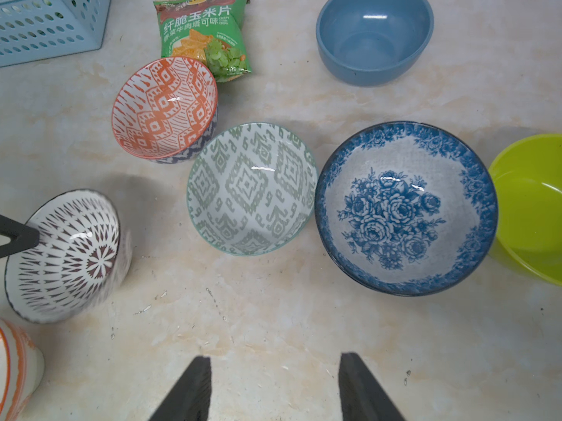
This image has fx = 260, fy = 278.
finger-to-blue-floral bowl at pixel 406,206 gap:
17.5 cm
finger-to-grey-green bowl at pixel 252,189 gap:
18.2 cm
